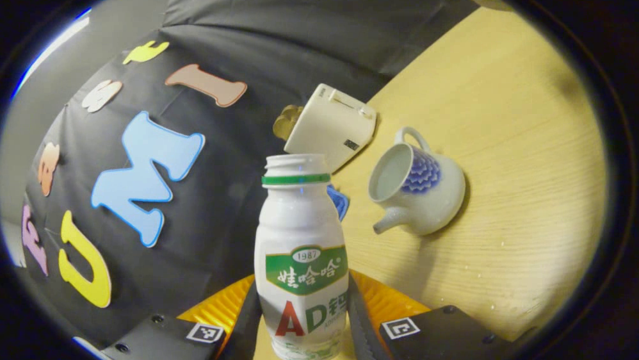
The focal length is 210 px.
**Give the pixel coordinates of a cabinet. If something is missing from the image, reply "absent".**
absent

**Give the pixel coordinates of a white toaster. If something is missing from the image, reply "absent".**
(331,124)

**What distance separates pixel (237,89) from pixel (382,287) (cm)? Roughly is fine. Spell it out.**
Seventy-two centimetres.

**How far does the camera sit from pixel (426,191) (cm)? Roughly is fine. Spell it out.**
Fourteen centimetres.

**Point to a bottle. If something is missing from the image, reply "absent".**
(302,257)

